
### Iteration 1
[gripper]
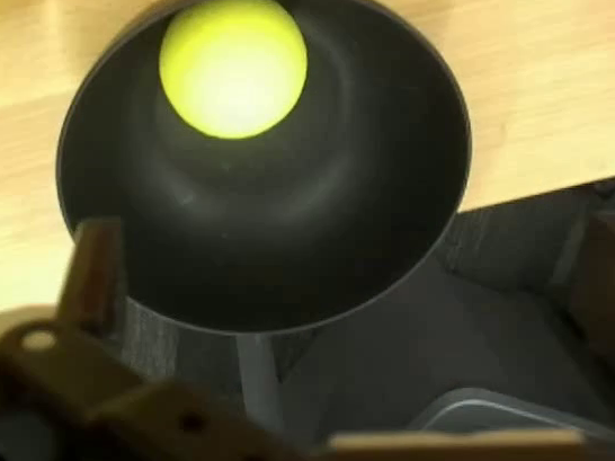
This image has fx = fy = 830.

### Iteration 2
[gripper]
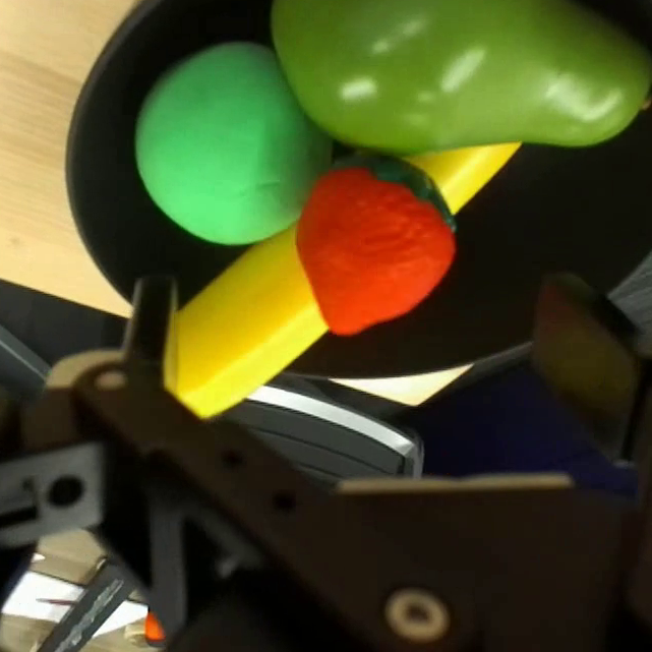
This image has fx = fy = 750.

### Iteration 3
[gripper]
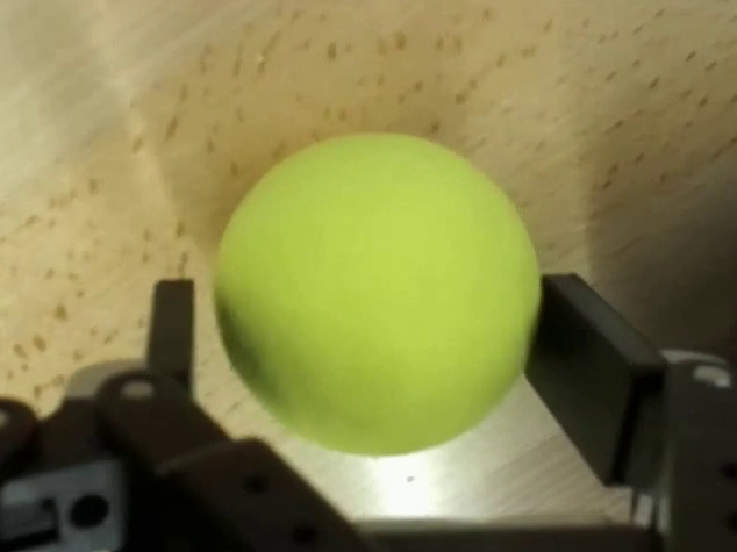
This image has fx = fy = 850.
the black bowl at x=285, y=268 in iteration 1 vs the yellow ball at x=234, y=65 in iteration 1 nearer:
yellow ball
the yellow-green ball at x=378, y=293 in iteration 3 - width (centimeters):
6
